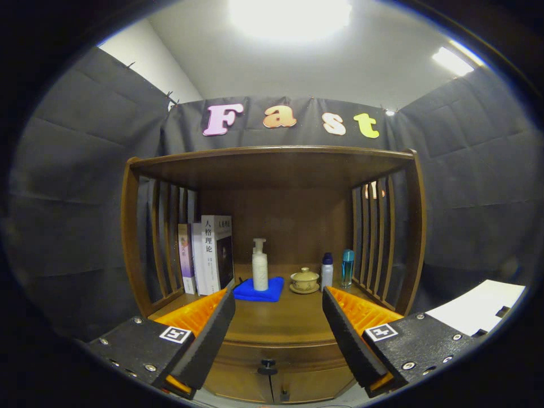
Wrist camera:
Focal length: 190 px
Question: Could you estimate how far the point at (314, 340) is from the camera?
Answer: 24.3 cm

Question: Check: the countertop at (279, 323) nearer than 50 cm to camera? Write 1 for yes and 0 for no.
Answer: 1

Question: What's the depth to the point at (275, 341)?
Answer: 25.1 cm

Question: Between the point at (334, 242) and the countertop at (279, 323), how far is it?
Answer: 36.3 cm

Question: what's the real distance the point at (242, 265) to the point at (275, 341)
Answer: 36.4 cm

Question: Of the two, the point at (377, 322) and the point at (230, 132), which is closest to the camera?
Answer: the point at (377, 322)

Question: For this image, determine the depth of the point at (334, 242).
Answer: 59.0 cm

